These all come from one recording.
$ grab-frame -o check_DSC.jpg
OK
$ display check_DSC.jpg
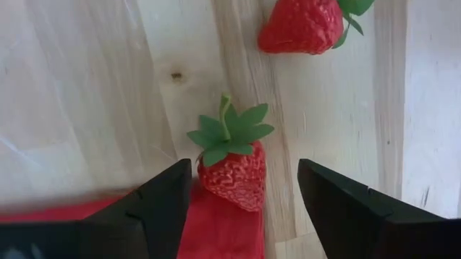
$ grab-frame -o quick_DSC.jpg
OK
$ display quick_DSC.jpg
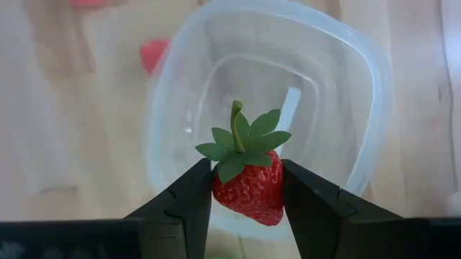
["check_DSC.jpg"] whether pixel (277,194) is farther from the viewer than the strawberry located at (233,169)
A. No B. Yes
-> B
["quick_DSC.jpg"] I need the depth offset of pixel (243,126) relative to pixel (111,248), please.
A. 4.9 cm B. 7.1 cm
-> B
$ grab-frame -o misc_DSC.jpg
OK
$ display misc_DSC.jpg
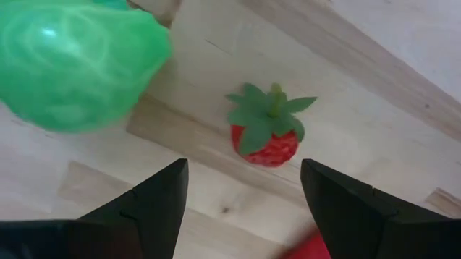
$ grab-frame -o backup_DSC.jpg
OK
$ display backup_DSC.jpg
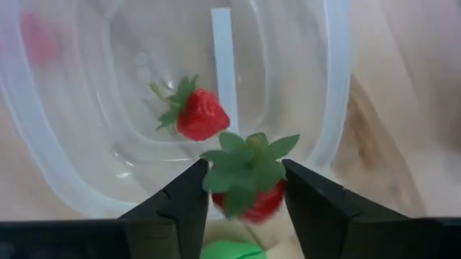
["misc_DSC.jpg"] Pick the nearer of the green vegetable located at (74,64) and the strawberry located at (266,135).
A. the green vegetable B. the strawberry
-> A
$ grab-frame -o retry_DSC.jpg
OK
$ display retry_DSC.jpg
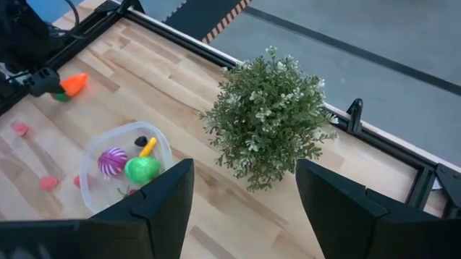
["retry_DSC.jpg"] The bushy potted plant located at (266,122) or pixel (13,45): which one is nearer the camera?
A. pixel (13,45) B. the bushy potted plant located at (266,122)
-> B
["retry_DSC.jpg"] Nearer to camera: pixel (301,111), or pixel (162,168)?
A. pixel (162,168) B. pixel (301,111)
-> B
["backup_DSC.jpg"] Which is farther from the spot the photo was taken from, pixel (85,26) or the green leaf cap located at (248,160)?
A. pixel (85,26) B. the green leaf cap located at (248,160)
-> A
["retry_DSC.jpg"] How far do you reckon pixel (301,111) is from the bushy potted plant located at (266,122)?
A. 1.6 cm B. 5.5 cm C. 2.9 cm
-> B
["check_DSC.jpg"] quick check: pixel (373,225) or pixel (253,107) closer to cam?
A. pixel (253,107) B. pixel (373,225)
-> B
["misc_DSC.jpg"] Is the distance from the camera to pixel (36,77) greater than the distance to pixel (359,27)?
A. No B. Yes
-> A
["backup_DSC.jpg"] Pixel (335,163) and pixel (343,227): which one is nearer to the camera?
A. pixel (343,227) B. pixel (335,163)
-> A
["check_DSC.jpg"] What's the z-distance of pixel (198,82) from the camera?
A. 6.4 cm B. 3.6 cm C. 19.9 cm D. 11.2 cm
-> D
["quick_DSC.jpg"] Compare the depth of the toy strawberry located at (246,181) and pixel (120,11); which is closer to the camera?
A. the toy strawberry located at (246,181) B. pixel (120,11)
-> A
